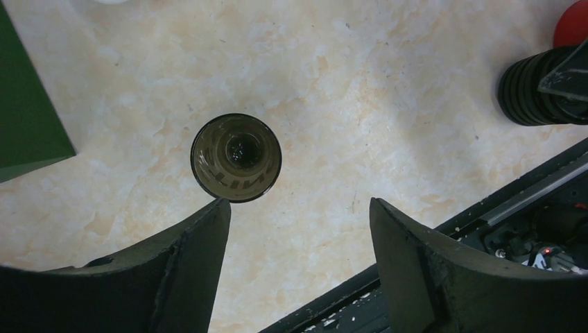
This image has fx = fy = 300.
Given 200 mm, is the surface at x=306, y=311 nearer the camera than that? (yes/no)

No.

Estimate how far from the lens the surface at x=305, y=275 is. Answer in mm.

421

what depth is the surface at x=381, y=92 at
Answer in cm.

39.5

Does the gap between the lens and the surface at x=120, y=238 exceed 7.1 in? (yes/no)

Yes.

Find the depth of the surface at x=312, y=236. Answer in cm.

41.4

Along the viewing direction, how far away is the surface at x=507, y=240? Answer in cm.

43.6

